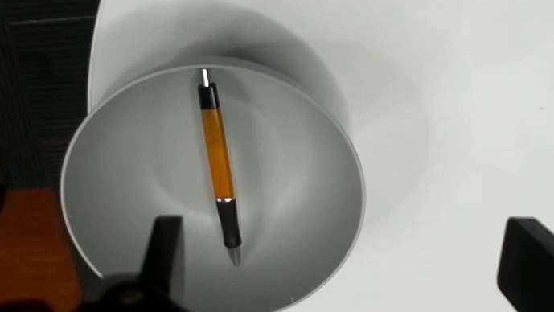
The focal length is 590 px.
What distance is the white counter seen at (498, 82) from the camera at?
Around 0.375 m.
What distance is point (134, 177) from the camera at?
Around 0.371 m.
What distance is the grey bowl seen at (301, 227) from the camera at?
Around 0.386 m.
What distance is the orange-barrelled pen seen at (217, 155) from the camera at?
Around 0.357 m.
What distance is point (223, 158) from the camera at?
Around 0.359 m.
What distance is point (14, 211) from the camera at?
Around 1.258 m.
